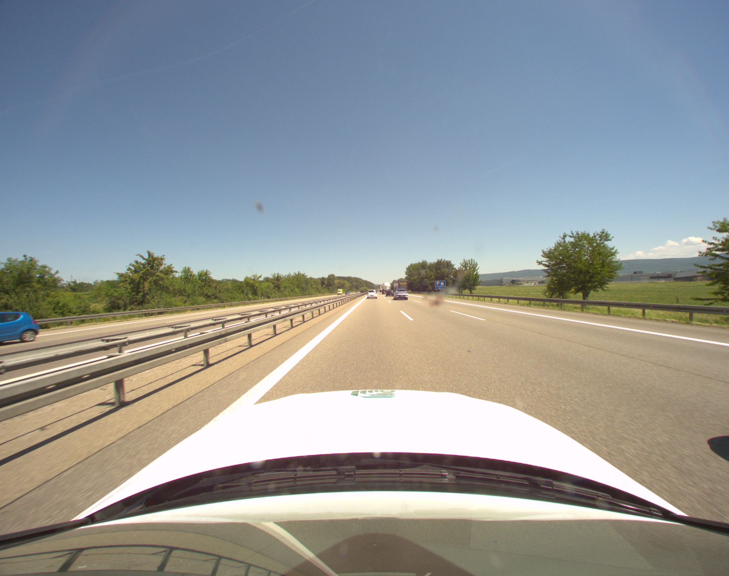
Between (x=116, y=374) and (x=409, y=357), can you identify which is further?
(x=409, y=357)

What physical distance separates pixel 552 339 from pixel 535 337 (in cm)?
48

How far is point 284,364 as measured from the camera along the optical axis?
5.67 metres

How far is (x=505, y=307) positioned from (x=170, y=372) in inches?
839

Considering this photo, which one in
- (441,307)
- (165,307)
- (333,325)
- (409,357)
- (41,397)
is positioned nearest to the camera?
(41,397)

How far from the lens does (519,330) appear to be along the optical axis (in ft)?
32.2

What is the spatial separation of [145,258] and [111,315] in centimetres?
966

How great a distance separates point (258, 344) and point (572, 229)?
27712 mm

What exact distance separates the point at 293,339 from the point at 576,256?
2563 centimetres

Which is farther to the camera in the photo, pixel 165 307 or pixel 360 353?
pixel 165 307

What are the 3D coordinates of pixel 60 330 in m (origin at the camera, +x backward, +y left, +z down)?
(-13.62, 15.43, 2.16)

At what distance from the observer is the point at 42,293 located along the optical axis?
22188mm

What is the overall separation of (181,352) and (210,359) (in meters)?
2.04

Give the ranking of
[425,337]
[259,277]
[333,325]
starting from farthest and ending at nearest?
[259,277] → [333,325] → [425,337]

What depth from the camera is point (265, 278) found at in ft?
234

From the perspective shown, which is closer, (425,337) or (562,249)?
(425,337)

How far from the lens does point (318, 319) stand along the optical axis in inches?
583

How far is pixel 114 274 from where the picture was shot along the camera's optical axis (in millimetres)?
28744

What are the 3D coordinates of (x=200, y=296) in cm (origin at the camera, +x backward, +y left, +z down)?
(-4100, 2548, 156)

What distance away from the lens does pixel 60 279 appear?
2161 centimetres

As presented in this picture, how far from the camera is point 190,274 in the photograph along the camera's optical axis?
133ft

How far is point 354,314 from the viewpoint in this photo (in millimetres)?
17237

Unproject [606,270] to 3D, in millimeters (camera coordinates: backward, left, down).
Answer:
(-21920, -19054, -1285)
